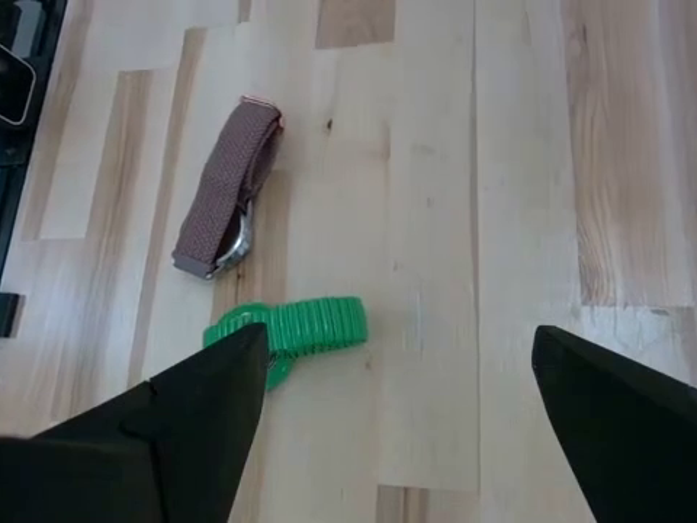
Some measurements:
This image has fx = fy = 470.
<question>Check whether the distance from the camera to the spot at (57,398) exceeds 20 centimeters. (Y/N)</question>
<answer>Y</answer>
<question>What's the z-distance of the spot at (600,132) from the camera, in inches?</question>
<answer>8.7 inches</answer>
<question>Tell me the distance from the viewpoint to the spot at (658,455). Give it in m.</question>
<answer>0.067 meters</answer>
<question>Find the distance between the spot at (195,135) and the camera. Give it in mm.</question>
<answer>275 millimeters</answer>
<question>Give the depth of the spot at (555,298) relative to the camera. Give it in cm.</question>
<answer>20.6 centimeters</answer>
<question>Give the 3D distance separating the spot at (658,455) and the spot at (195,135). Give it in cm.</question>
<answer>26.7 centimeters</answer>
